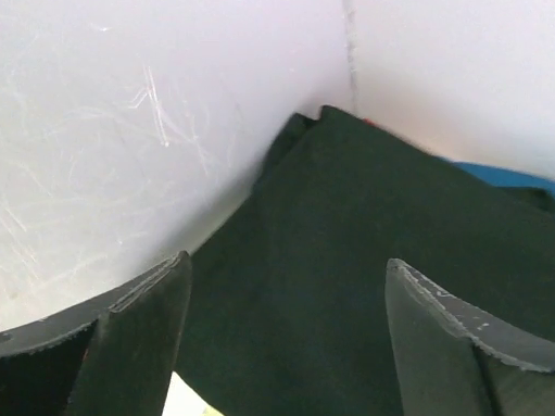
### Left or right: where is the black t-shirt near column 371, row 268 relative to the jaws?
Easy: right.

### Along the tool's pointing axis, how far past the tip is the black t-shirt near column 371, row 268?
Still 7.3 cm.

